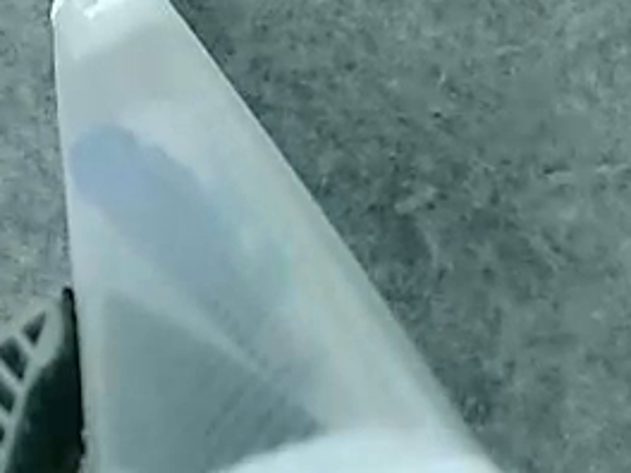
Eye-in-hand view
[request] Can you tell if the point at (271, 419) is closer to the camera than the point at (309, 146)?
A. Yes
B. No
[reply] A. Yes
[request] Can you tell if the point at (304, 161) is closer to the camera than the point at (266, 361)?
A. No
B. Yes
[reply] A. No
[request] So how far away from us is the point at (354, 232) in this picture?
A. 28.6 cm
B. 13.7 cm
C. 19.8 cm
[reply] A. 28.6 cm
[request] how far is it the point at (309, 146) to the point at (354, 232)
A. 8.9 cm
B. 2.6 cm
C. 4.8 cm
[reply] B. 2.6 cm
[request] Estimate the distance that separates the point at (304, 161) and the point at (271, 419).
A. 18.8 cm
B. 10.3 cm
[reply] A. 18.8 cm
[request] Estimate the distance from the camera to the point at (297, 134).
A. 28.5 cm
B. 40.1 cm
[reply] A. 28.5 cm
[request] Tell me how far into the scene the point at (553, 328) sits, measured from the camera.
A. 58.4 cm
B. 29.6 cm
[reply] B. 29.6 cm
